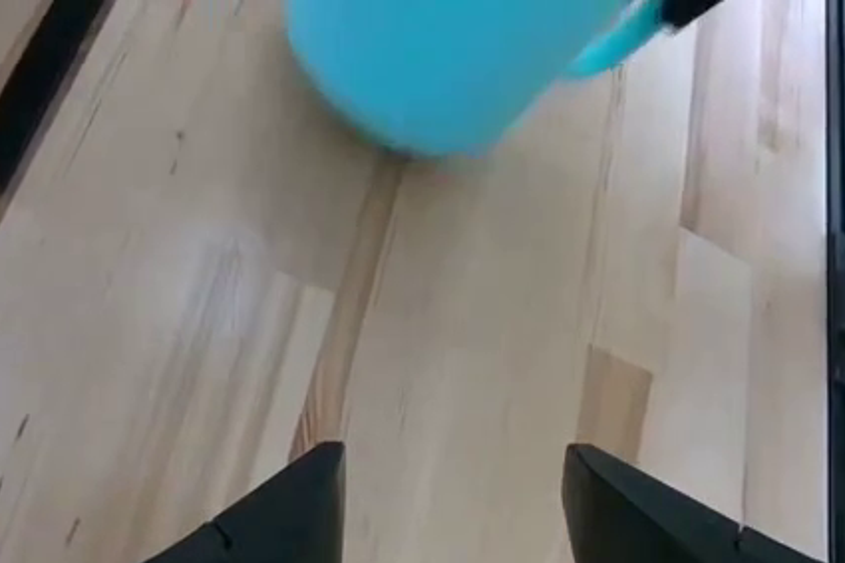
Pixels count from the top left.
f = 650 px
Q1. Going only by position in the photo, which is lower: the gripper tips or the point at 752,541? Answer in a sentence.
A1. The point at 752,541 is lower in the photo.

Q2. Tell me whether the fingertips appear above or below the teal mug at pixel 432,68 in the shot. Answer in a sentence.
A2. In the shot, the fingertips are below the teal mug at pixel 432,68.

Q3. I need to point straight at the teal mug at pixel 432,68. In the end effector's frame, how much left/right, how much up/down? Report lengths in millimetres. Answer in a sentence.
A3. To center the teal mug at pixel 432,68 on the tool axis, the gripper moves 4 mm left and 70 mm up.

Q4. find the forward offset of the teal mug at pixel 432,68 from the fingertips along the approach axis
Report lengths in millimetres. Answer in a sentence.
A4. Along the gripper's pointing direction, the teal mug at pixel 432,68 lies ahead of the fingertips by 84 mm.

